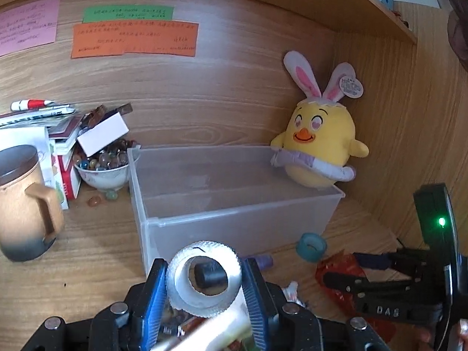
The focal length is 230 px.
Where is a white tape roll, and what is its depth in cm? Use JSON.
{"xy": [184, 298], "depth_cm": 10.9}
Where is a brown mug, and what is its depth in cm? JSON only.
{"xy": [22, 212], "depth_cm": 17.4}
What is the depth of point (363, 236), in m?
0.312
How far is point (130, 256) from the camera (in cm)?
24.1
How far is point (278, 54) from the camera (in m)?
0.364
